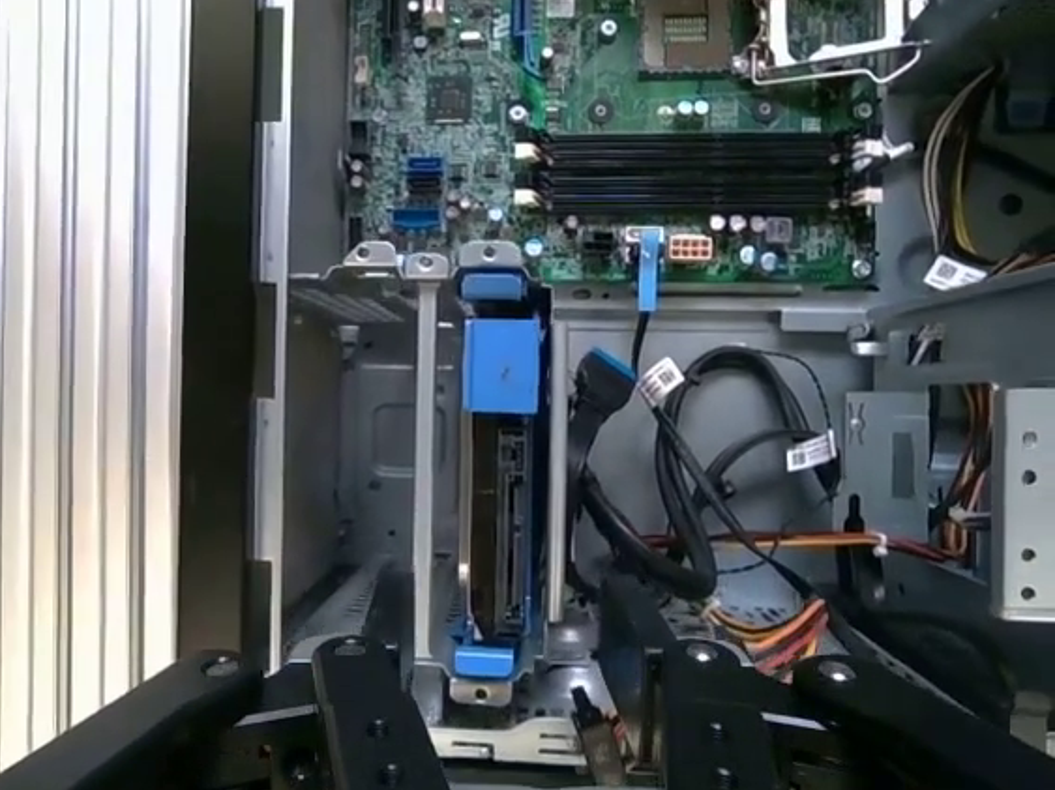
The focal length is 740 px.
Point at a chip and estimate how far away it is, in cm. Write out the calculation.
Location: (448, 94)
Opposite edges: (448, 75), (448, 122)
Span in the image = 122 − 75 = 47 px
Real span ≈ 2.3 cm
Depth = focal length × real span ÷ span in the image = 740 × 2.3 ÷ 47 = 36.2 cm
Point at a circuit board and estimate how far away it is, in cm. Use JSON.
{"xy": [628, 38], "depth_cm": 34.4}
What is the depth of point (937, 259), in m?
0.31
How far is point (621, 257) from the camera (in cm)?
34.2
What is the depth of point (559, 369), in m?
0.22
